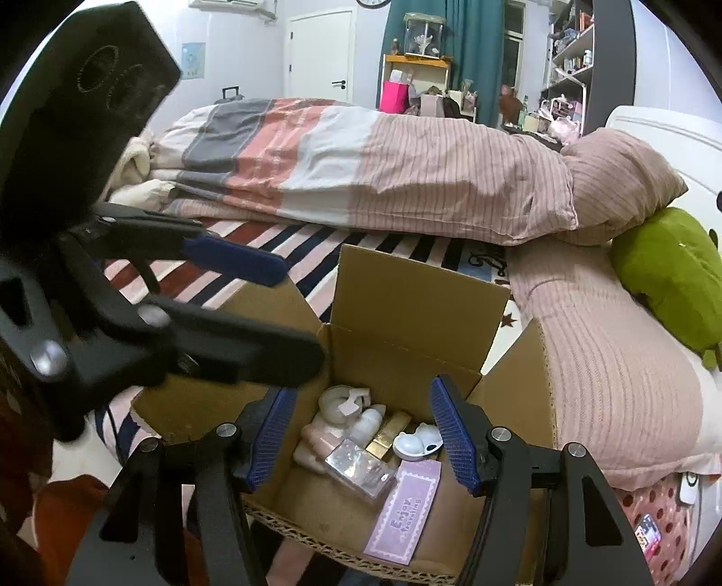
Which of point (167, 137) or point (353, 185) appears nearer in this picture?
point (353, 185)

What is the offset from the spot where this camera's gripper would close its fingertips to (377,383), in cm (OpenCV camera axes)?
(1.5, 3.4, 12.4)

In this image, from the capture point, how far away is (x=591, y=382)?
0.212 meters

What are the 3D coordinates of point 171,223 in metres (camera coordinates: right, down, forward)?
(-0.098, -0.044, 0.115)

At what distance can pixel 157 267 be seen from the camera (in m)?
0.447

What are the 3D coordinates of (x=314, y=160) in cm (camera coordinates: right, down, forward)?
(-9.7, -31.4, 52.8)

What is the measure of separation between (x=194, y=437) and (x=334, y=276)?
365 millimetres

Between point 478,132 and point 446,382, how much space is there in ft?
1.824

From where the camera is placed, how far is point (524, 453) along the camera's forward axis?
63 mm

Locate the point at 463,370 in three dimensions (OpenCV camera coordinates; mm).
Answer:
(81, 49, 202)

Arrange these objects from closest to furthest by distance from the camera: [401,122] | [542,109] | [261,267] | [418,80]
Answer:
[261,267]
[401,122]
[542,109]
[418,80]

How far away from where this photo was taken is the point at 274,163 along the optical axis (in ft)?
1.809

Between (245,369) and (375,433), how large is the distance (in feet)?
0.713

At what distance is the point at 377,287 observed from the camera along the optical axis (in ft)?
0.678

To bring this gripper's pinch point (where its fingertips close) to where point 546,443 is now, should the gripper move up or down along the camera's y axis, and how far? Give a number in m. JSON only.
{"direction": "down", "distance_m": 0.023}

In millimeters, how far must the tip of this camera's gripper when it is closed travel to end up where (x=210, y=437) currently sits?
76

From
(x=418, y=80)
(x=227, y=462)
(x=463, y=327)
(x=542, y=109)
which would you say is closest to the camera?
(x=227, y=462)

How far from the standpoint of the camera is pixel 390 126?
0.542m

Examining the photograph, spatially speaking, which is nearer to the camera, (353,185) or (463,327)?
(463,327)

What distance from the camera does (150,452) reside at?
0.188ft

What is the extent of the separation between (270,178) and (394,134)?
293 millimetres

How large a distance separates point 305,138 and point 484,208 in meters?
0.418

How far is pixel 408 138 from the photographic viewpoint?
50.8cm

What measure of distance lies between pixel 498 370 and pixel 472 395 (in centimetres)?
4.0

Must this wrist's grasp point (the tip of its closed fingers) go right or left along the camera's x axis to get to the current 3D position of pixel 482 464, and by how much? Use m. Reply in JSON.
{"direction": "right", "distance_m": 0.034}

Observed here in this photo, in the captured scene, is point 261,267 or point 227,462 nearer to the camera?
point 227,462

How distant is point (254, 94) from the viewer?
2.219 meters
